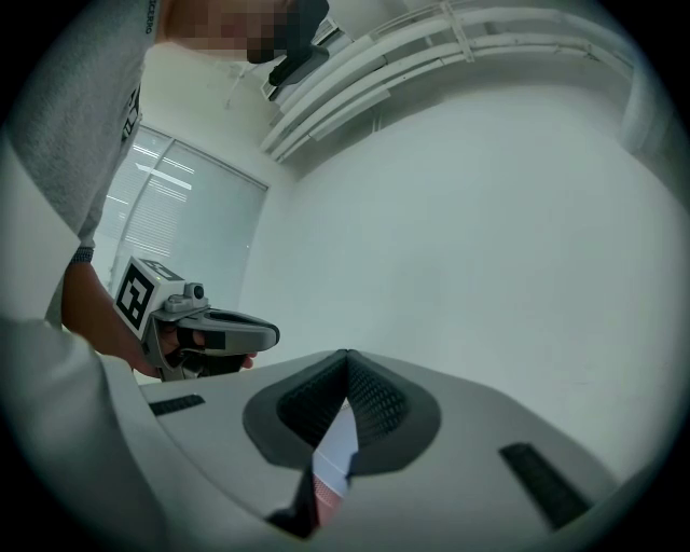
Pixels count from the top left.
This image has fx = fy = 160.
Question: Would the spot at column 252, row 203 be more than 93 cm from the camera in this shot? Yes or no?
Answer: yes

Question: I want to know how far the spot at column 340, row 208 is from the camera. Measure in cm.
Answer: 96.0 cm

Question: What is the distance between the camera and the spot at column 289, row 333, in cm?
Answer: 93.2 cm

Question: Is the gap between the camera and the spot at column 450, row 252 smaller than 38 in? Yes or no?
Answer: yes

